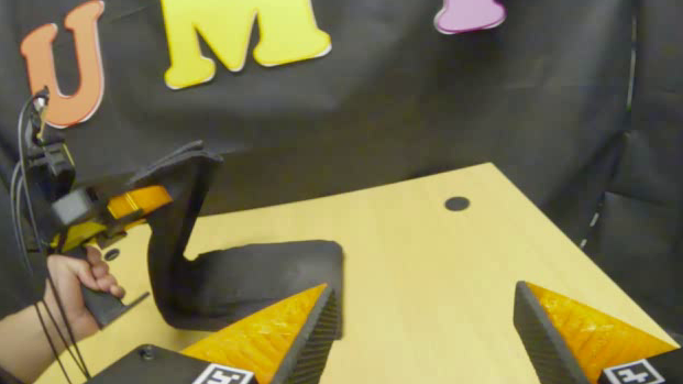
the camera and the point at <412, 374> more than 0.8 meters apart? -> No
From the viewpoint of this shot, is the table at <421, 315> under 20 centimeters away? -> No
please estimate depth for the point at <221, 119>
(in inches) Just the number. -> 26.7
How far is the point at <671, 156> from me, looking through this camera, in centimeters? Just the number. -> 57.8
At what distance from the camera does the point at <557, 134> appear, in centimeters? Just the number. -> 72.1
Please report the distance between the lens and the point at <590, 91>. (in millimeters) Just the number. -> 646
